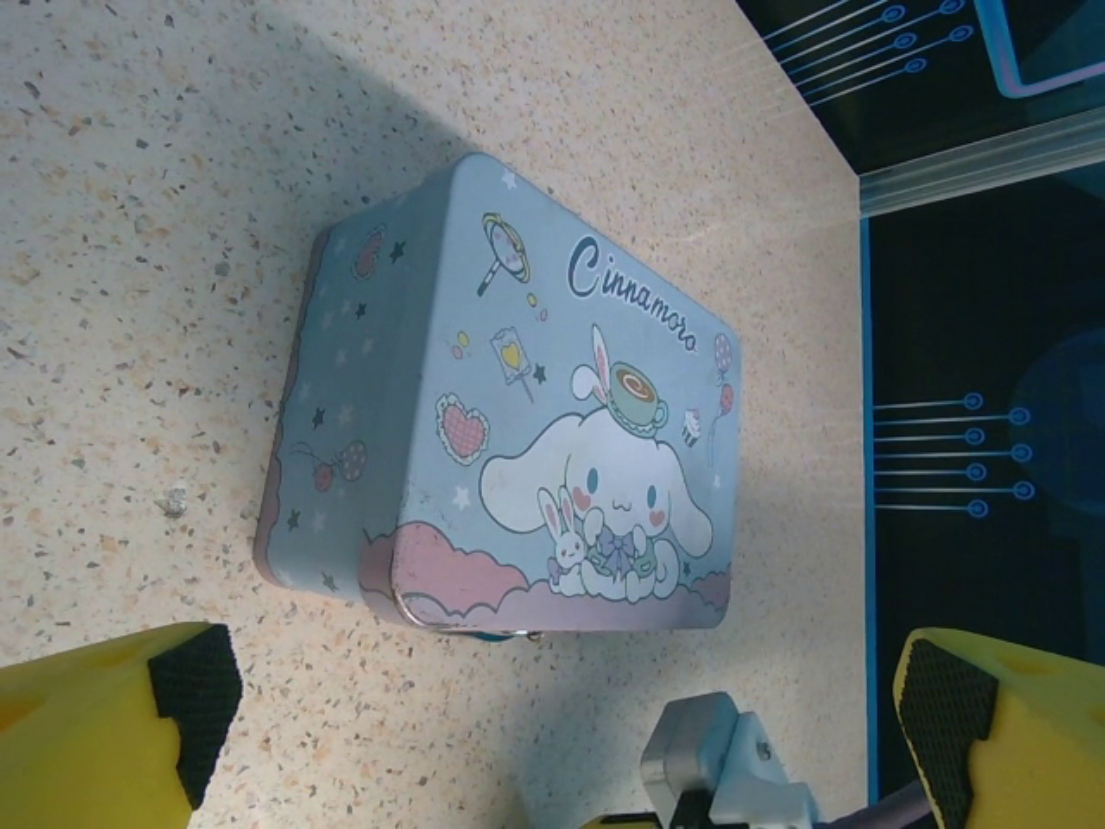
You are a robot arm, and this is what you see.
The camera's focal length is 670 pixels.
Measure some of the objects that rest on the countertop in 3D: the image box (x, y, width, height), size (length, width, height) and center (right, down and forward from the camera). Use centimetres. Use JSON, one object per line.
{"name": "light blue tin box", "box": [256, 154, 485, 478], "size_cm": [16.5, 12.5, 7.6], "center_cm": [-0.7, 1.0, 25.0]}

